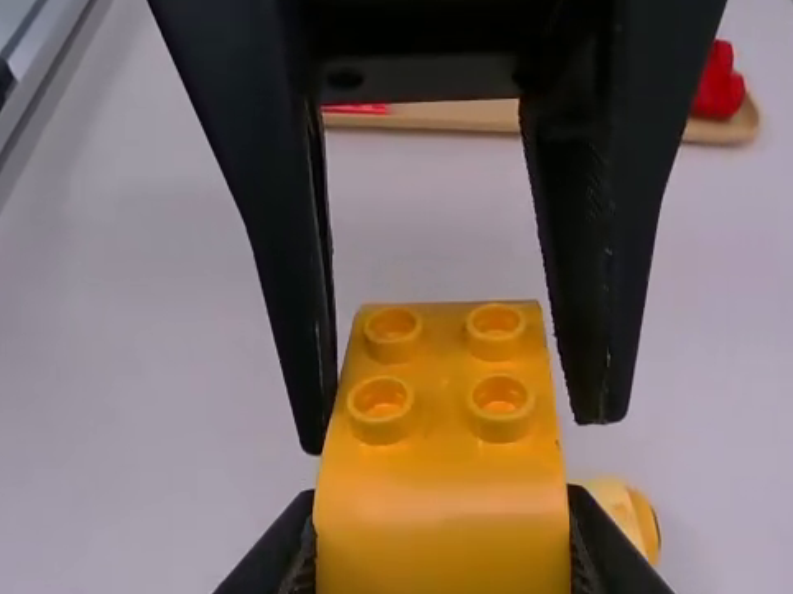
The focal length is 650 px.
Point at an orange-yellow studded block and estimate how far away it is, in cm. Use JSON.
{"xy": [443, 507], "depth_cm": 7.8}
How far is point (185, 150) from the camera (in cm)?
44.6
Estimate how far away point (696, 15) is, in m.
0.085
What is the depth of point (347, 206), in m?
0.426
